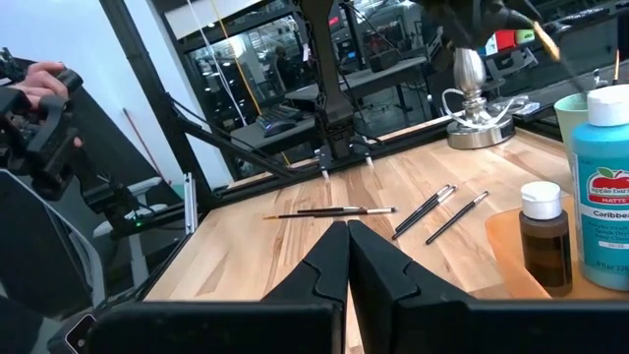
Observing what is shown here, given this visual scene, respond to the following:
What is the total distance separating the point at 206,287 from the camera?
47.2cm

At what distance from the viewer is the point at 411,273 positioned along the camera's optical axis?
0.222ft

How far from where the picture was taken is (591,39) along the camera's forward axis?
332.5 centimetres

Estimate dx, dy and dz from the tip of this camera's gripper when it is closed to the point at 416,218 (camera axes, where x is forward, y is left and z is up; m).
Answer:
(0.352, -0.126, -0.042)

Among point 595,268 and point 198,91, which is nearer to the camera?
point 595,268

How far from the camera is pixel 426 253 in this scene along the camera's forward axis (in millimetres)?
384

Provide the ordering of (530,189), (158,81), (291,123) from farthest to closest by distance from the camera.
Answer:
(291,123) > (158,81) > (530,189)

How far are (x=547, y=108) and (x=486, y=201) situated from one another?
0.32 metres

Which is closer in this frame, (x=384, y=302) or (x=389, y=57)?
(x=384, y=302)

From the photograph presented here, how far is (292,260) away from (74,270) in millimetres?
2469

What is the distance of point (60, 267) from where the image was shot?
7.124ft

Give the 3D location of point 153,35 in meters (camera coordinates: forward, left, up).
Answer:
(3.096, 1.641, 1.381)

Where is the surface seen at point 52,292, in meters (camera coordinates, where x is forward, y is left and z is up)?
(2.203, 1.877, -0.806)

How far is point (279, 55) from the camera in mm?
3584

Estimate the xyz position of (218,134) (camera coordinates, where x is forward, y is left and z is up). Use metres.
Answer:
(0.802, 0.258, 0.108)

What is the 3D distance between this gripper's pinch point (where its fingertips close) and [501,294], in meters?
0.26

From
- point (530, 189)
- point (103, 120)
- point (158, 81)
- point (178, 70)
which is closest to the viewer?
point (530, 189)

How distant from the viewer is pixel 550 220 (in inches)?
9.80

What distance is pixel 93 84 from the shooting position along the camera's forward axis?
3097 mm

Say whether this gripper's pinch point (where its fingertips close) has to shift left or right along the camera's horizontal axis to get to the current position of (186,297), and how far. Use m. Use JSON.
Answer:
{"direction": "left", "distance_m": 0.208}

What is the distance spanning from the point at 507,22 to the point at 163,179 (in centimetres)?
189.7

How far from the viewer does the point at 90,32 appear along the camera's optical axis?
298.3 cm

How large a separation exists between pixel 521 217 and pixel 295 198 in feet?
1.59

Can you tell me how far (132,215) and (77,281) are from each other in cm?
194.5

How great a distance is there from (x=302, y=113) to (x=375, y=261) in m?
1.27

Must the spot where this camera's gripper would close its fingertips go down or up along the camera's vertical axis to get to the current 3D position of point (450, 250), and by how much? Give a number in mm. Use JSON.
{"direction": "down", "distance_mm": 68}
